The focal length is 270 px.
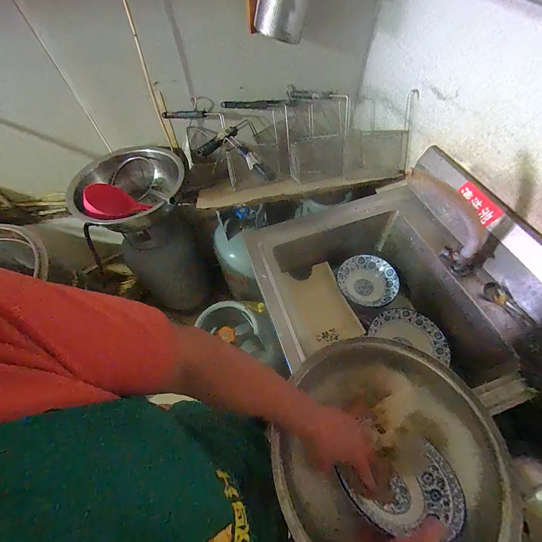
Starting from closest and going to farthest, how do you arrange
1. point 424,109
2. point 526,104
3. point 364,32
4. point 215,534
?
point 215,534 < point 526,104 < point 424,109 < point 364,32

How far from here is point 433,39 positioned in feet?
2.348

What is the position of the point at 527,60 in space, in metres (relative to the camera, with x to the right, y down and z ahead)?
(0.519, -0.426, 0.546)

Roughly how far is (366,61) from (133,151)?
914 millimetres

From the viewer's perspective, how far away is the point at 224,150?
0.941 meters

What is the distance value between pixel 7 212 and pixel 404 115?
163.2cm

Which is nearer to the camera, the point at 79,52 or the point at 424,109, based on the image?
the point at 79,52

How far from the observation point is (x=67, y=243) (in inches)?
52.94

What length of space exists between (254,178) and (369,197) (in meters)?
0.427

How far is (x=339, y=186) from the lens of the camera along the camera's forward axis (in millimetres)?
907

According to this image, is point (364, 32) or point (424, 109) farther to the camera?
point (364, 32)

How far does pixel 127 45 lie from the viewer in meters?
0.664

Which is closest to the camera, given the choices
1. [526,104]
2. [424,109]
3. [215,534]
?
[215,534]

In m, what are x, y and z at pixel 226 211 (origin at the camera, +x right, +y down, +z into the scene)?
(-0.172, -0.233, 1.048)

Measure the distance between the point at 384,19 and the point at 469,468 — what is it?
3.791 feet

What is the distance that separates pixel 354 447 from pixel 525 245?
1.931ft

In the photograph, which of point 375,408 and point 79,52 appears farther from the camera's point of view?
point 79,52

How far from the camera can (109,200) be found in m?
0.976

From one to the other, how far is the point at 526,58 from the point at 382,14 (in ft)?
1.594

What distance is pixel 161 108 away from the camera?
1.004 m

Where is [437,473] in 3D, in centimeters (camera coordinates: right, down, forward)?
(27.7, 33.8, 45.0)

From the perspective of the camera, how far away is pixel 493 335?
2.133 feet

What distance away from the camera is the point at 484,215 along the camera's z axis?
2.169 feet
